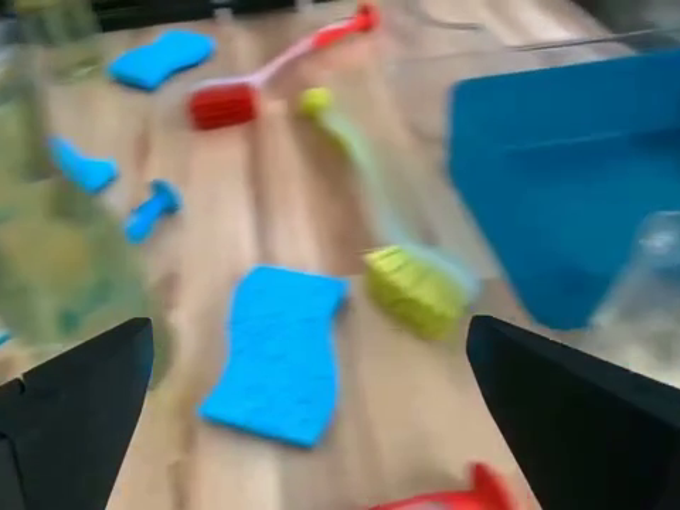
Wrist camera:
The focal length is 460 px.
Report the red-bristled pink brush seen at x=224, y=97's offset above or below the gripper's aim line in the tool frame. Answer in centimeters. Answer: up by 4.2 centimeters
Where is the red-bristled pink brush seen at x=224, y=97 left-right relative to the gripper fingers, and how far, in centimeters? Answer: left by 5.9 centimeters
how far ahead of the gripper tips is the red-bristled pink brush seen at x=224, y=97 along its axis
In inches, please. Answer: 14.1 inches
